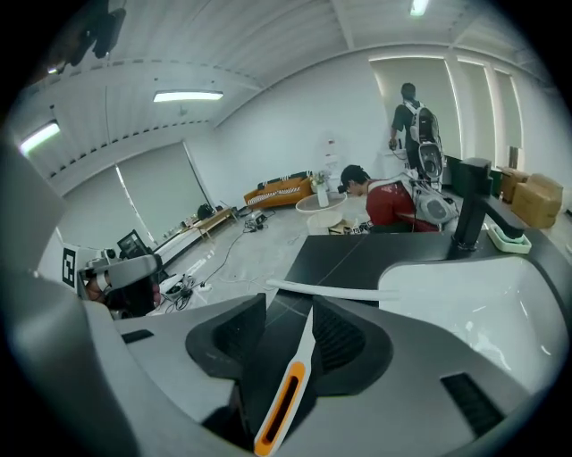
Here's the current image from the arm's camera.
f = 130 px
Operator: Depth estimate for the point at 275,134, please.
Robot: Approximately 2.73m
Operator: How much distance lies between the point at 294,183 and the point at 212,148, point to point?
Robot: Approximately 2.75m
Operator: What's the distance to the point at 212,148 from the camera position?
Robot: Approximately 3.30m
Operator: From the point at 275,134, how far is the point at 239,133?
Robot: Approximately 1.13m
